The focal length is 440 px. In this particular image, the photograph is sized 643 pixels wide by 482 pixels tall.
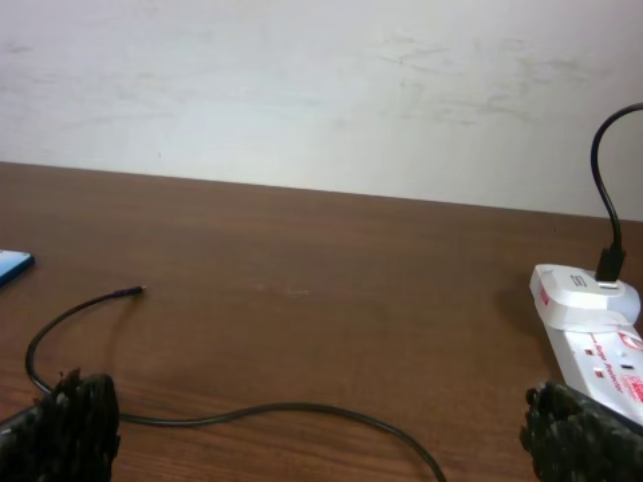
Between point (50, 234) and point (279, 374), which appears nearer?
point (279, 374)

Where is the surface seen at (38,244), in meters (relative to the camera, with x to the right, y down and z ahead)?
(-0.312, 0.004, 0.482)

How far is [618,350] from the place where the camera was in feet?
1.047

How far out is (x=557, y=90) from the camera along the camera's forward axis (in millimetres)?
523

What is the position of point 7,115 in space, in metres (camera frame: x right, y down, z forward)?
(-0.476, -0.190, 0.662)

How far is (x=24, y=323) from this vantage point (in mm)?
369

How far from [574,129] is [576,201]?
102 mm

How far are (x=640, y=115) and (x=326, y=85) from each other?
0.392 m

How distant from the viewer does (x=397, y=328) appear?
0.376 m

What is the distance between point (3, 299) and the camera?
1.304 feet

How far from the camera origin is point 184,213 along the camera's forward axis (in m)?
0.559

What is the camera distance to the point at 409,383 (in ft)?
1.060

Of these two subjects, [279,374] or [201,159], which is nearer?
[279,374]

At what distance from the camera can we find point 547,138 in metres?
0.551

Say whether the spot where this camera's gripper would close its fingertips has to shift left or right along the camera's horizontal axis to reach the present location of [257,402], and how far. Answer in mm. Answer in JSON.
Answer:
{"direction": "left", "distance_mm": 46}

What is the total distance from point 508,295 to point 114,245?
0.422m

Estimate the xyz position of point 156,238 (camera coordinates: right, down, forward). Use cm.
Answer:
(-18.9, -0.2, 50.1)

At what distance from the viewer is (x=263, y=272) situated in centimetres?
44.6

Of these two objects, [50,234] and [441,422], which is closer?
[441,422]

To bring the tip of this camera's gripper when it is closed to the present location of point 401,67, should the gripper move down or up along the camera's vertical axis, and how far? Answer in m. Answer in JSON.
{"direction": "up", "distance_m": 0.252}

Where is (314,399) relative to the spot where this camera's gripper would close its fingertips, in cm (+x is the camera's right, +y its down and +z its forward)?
(-0.7, 7.8, 21.2)

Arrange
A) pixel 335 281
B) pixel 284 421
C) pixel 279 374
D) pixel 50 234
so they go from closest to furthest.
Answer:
pixel 284 421 → pixel 279 374 → pixel 335 281 → pixel 50 234

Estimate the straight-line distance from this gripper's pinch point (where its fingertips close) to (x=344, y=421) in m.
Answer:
0.216

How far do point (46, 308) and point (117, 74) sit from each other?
0.365 m

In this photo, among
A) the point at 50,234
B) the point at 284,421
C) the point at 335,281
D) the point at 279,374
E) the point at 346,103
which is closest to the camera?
the point at 284,421

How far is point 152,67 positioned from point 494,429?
586 millimetres

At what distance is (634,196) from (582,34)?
22.7 cm
